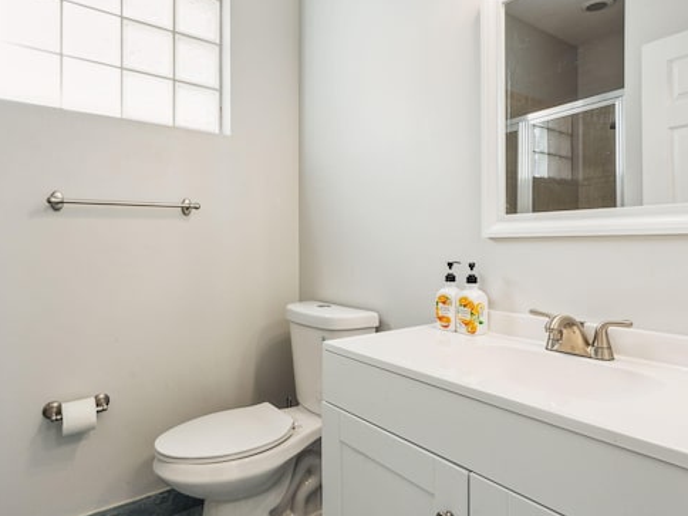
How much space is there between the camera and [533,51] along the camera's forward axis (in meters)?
1.17

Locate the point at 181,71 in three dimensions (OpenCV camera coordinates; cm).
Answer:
(-70, -80, 179)

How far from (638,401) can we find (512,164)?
69 centimetres

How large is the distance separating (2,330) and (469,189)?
1558 millimetres

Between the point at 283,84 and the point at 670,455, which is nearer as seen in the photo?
the point at 670,455

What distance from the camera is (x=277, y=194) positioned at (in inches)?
78.3

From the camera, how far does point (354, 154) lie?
1716 mm

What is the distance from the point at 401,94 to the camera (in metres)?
1.50

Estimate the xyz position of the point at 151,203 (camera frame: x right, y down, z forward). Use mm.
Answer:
(-733, -206, 1592)

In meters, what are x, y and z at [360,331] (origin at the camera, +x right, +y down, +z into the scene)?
(0.06, 0.27, 1.55)

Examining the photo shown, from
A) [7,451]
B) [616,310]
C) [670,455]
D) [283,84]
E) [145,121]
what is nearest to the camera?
[670,455]

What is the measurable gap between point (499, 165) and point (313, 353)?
0.95 m

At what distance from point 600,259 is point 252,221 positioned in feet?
4.49

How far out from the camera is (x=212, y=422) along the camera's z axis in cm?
151

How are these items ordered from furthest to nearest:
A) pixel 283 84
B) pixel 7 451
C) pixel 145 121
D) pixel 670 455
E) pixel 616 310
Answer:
pixel 283 84 → pixel 145 121 → pixel 7 451 → pixel 616 310 → pixel 670 455

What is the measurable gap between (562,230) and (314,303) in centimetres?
107

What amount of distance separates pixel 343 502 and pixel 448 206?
0.89 m

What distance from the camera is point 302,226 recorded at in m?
2.04

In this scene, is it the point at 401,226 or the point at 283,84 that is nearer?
the point at 401,226

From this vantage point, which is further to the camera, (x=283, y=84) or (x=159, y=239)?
(x=283, y=84)

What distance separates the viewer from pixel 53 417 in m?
1.41

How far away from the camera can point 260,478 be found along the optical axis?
4.29 feet

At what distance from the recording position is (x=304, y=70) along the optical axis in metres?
2.01
